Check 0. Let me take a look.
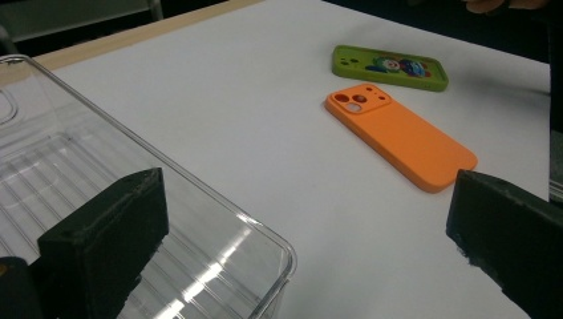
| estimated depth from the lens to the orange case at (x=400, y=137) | 0.28 m |
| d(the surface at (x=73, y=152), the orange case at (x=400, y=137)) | 0.30 m |
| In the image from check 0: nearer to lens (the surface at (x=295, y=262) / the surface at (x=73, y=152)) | The surface at (x=295, y=262) |
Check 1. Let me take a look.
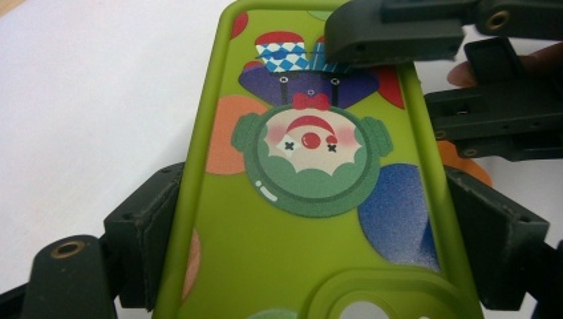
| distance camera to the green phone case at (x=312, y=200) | 0.07 m |
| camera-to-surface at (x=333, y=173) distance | 0.07 m |
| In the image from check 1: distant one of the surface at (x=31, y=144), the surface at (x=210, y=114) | The surface at (x=31, y=144) |
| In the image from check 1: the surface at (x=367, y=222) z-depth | 0.07 m |
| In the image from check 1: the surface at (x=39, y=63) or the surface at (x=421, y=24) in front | The surface at (x=421, y=24) |
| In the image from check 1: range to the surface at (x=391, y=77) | 0.09 m |
